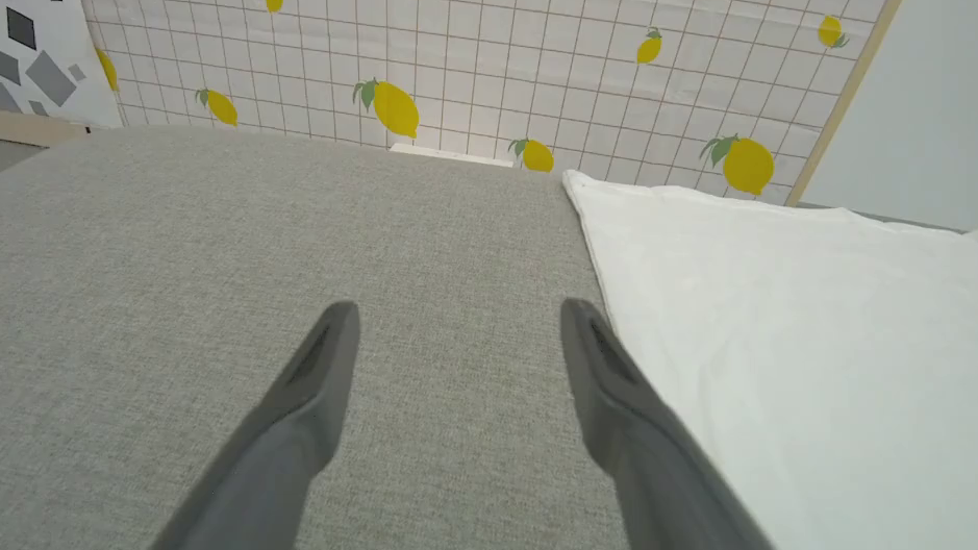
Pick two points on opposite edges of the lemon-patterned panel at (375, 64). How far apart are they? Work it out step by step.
True size ≈ 117.6 cm
Endpoints: (114, 64), (858, 64)
Size in pixels = 858 - 114 = 744 px
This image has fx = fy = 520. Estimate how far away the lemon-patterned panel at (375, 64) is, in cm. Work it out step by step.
Depth = focal length · true size / size in pixels = 520 · 117.6 / 744 = 82.2 cm
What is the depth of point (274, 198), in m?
0.322
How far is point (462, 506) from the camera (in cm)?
16.8
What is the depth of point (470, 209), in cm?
31.9
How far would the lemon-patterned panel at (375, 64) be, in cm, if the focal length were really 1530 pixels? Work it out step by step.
Depth = focal length · true size / size in pixels = 1530 · 117.6 / 744 = 241.8 cm
